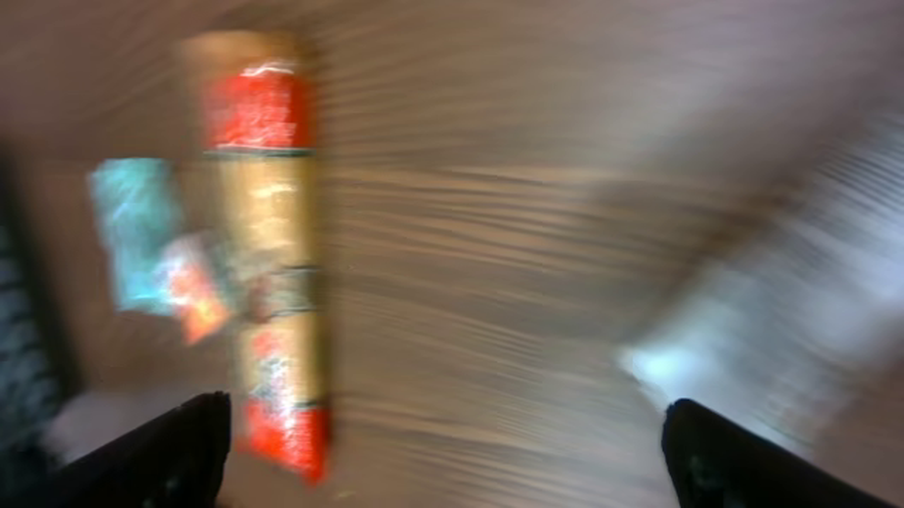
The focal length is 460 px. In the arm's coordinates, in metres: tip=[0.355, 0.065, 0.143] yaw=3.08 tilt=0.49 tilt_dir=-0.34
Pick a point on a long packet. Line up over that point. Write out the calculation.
Long packet: pixel (246, 64)
Spot straight below the gripper: (591, 241)
Gap right in the image ≈ -0.197 m
Gap up in the image ≈ 0.086 m
Image right, in the arm's axes = (cos(yaw), sin(yaw)) = (cos(3.08), sin(3.08)) = (-0.998, 0.062)
Image up, in the arm's axes = (-sin(yaw), cos(yaw)) = (-0.062, -0.998)
Move = gap right · image right + gap up · image up = -0.197 · (-0.998, 0.062) + 0.086 · (-0.062, -0.998) = (0.191, -0.098) m
Goal = tip + move = (0.355, 0.065) + (0.191, -0.098) = (0.546, -0.033) m
Distance to move = √(0.191² + (-0.098)²) = 0.215 m
Lined up before the move (within 0.02 m)? 0.215 ≥ 0.02, so no
